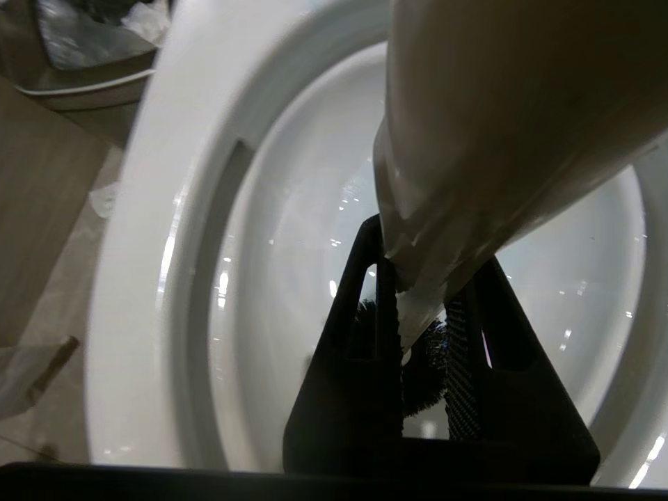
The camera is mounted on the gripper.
The camera is separated from the surface at column 625, row 236 by 0.300m.
Comparing how far the surface at column 546, row 436 and the surface at column 90, row 248 are from the camera, the nearer is the surface at column 546, row 436.
How much farther the surface at column 546, row 330 is than the surface at column 140, row 161 from the camera: 0.073m.
The depth of the surface at column 113, row 346 is 0.241m.
The direct distance between the surface at column 546, row 436 and the surface at column 546, row 330 works out to 0.293m.
Seen from the camera, the surface at column 45, row 329 lies at a depth of 0.686m.
A straight line from the surface at column 140, row 161 to the surface at column 90, row 248 would be 0.500m long.
